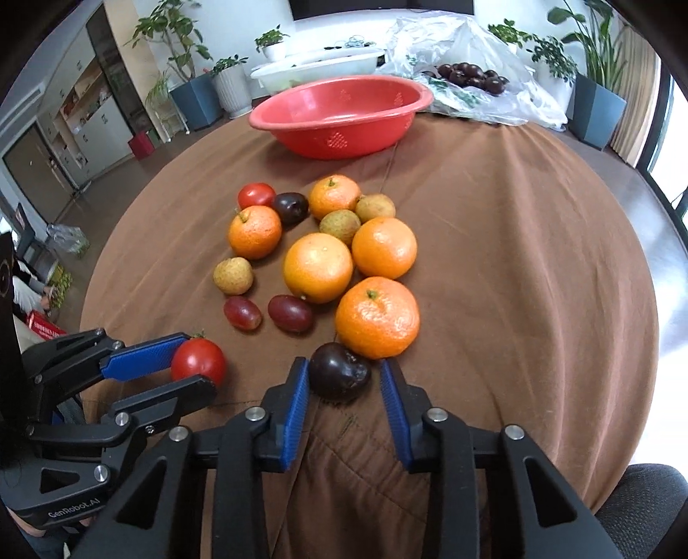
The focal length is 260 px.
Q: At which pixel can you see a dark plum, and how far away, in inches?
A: (339, 376), 4.1 inches
